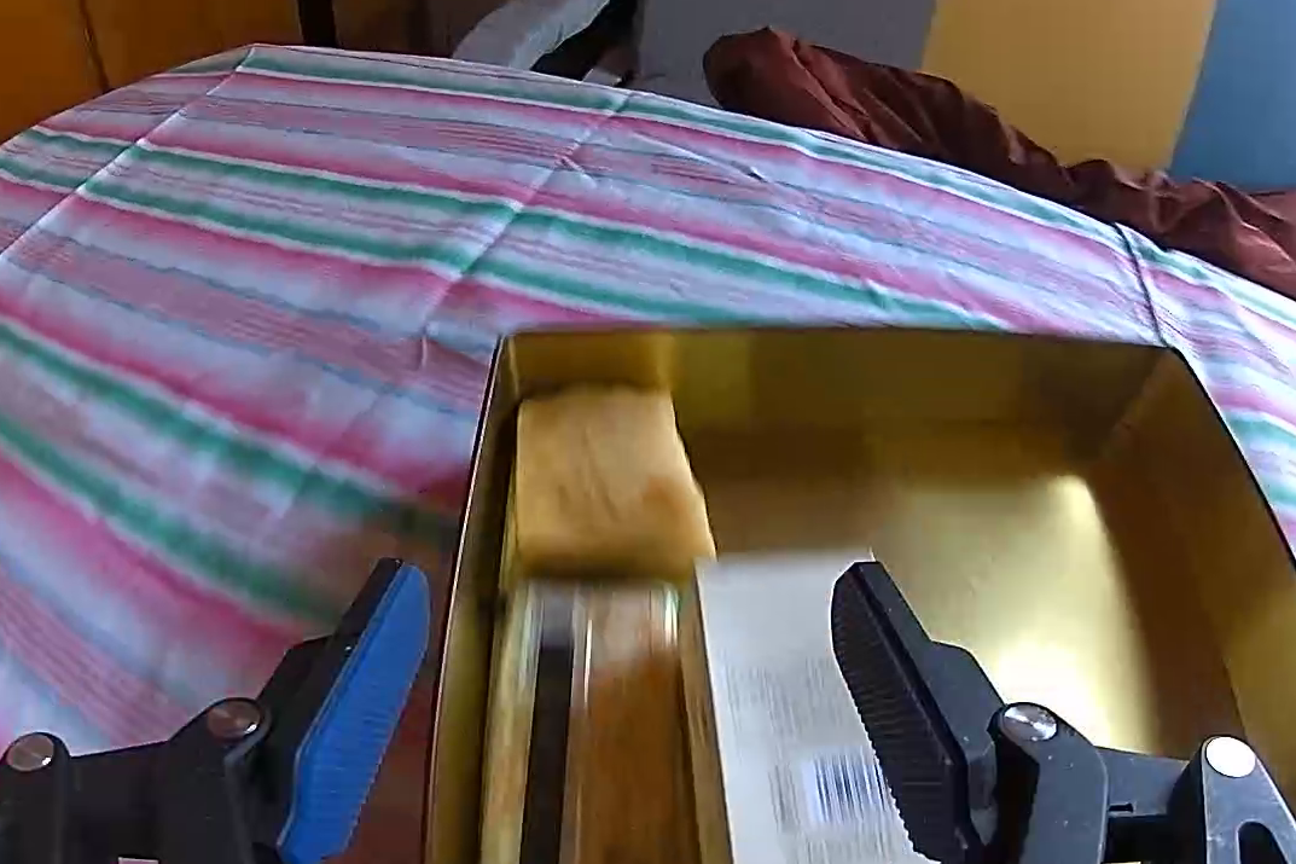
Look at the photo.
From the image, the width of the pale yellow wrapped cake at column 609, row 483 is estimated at 5.5 centimeters.
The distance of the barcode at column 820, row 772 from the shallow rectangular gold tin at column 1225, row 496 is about 19.9 centimeters.
